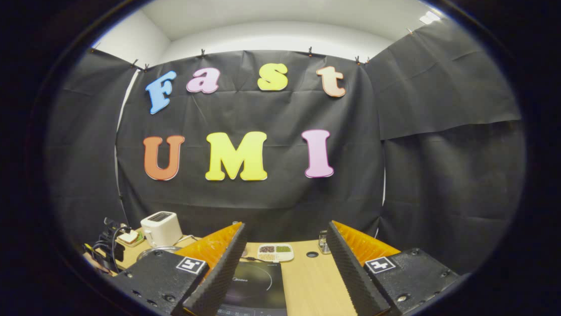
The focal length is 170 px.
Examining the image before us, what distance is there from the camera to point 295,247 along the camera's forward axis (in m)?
0.651

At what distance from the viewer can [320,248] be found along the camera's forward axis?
60.3cm

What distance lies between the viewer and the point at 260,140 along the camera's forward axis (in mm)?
894

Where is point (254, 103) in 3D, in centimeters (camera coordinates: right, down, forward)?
(-15.8, -37.5, 91.8)

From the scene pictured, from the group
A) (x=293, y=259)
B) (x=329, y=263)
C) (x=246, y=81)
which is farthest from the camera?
(x=246, y=81)

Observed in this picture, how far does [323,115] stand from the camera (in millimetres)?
913

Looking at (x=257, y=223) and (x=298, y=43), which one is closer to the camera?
(x=257, y=223)

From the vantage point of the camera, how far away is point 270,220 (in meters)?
0.834

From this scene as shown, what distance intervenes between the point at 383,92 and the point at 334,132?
0.484 m

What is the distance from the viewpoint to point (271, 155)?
0.883 m

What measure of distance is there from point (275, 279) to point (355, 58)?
1650mm

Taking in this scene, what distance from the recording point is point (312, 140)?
879mm

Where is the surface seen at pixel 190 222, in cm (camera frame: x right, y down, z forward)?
(-55.5, 44.3, 80.3)

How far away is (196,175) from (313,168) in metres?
0.669

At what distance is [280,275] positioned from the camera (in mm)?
398

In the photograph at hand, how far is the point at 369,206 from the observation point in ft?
2.739

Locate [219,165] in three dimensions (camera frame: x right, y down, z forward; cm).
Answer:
(-34.4, 4.9, 86.8)

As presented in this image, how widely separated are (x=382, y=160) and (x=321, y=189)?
1.445ft

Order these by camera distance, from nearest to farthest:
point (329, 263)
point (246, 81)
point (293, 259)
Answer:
point (329, 263) → point (293, 259) → point (246, 81)

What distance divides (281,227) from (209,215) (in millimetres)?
426

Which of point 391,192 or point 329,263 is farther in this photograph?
point 391,192

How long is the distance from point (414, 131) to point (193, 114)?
49.95 inches
